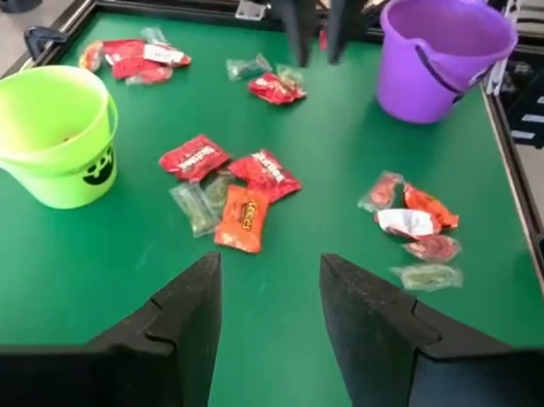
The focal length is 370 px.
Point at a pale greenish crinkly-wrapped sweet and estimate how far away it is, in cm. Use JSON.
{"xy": [427, 276], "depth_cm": 41.2}
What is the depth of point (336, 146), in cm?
53.0
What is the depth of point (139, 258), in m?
0.425
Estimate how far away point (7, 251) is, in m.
0.428
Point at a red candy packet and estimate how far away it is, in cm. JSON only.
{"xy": [197, 156], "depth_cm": 50.5}
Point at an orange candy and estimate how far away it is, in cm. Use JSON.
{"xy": [247, 205], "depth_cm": 45.1}
